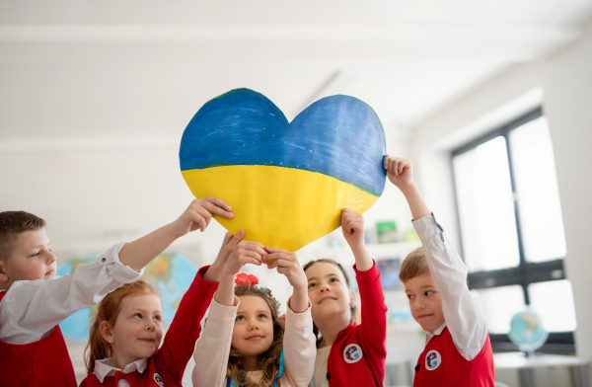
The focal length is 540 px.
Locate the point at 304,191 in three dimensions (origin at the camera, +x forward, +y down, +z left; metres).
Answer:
(1.26, -0.01, -0.02)

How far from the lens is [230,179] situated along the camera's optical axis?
125cm

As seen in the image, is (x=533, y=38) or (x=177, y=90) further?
(x=177, y=90)

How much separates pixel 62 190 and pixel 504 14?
4413 millimetres

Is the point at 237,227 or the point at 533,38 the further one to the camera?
the point at 533,38

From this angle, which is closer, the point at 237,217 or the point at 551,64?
the point at 237,217

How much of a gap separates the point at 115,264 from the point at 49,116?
13.9ft

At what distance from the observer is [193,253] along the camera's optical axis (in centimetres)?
538

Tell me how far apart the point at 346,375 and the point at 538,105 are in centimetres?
396

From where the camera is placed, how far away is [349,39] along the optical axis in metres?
3.61

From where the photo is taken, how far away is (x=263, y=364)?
61.6 inches

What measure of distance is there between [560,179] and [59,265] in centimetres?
441

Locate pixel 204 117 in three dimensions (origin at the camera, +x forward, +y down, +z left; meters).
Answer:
(1.27, -0.18, 0.22)

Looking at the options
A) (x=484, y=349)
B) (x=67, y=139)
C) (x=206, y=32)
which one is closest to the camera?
(x=484, y=349)

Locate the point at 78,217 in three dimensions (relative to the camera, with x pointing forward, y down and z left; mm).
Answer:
(5512, 248, 2236)

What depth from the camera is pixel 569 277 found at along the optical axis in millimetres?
4062

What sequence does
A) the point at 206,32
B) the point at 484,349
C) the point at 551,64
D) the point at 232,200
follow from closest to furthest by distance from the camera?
the point at 232,200 < the point at 484,349 < the point at 206,32 < the point at 551,64

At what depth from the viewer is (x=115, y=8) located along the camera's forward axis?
321cm

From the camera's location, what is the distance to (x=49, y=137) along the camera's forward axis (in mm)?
5473

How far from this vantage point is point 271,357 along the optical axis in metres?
1.59

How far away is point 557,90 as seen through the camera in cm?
411

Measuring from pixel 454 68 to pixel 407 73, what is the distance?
0.41 meters

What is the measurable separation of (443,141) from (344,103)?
473cm
